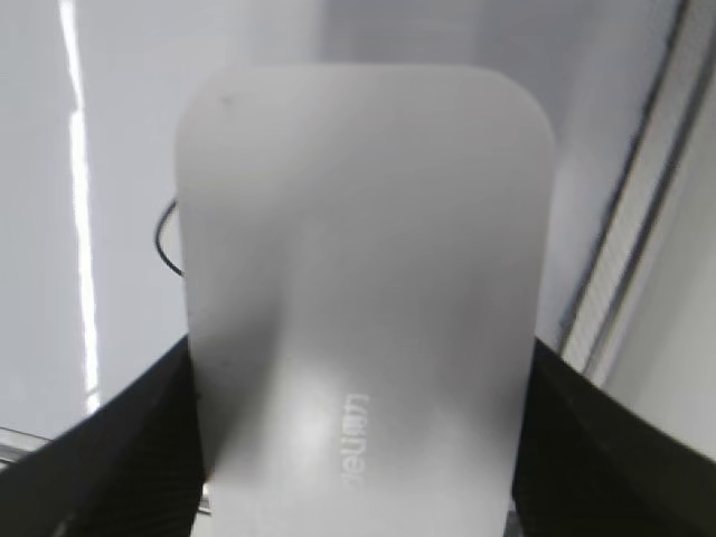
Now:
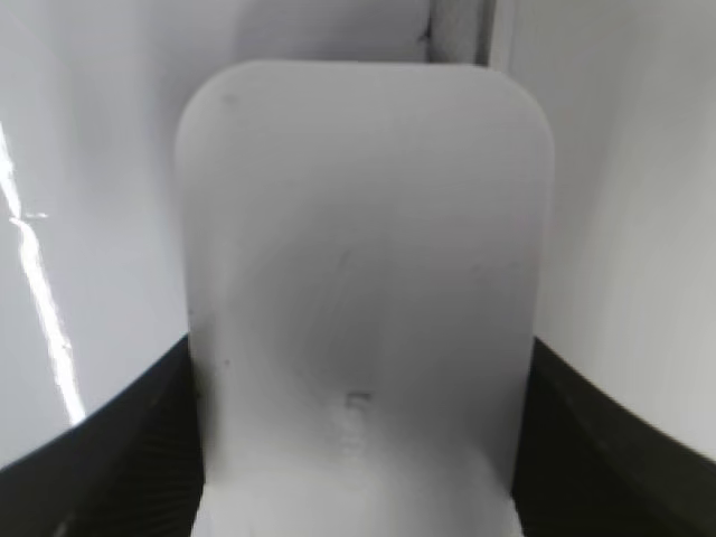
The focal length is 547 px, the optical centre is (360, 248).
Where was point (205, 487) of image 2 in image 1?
moved
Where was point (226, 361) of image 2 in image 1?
moved
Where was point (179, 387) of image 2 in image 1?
on the gripper
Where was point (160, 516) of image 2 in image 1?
on the gripper
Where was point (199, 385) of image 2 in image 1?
on the gripper
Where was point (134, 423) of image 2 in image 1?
on the gripper
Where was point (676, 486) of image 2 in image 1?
on the gripper
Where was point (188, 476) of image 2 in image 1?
on the gripper
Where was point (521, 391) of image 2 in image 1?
on the gripper
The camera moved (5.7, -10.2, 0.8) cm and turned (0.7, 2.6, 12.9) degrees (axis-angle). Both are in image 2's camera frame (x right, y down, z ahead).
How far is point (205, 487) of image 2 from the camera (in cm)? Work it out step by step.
Same point in image 1: it moved, so can't triangulate
Depth by eye ≈ 10.6 cm
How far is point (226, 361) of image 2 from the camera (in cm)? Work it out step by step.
Same point in image 1: it moved, so can't triangulate
Depth by eye ≈ 9.8 cm
